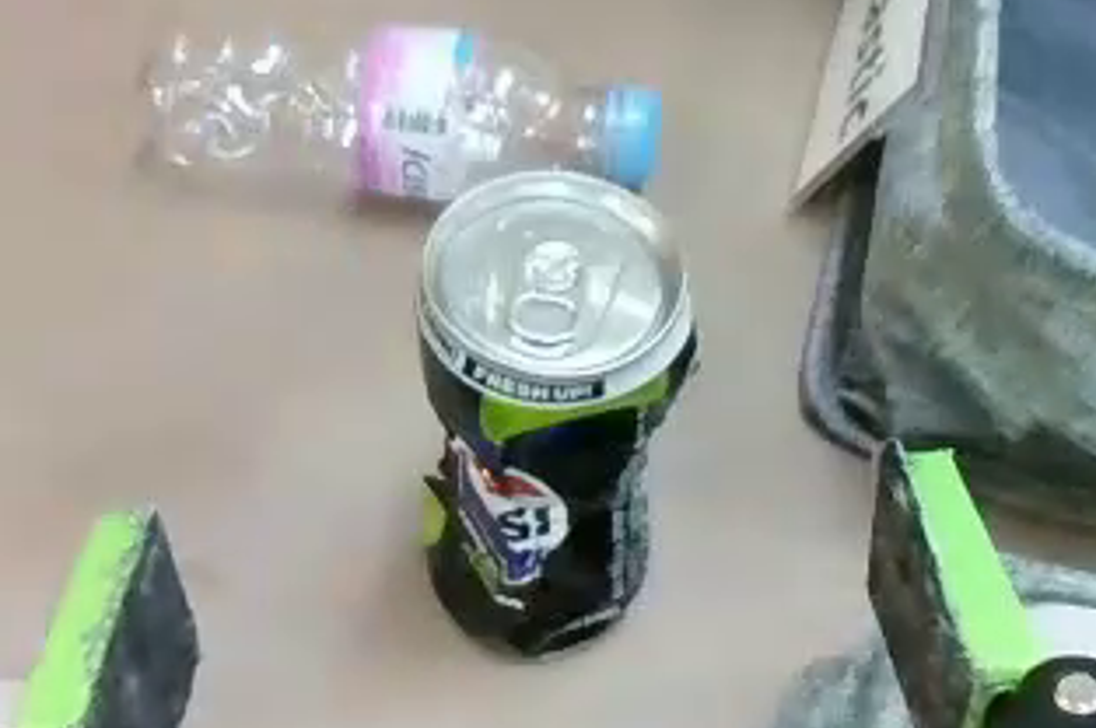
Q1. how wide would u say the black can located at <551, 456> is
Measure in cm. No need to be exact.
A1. 5

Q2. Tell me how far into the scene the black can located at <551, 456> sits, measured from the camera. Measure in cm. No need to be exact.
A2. 26

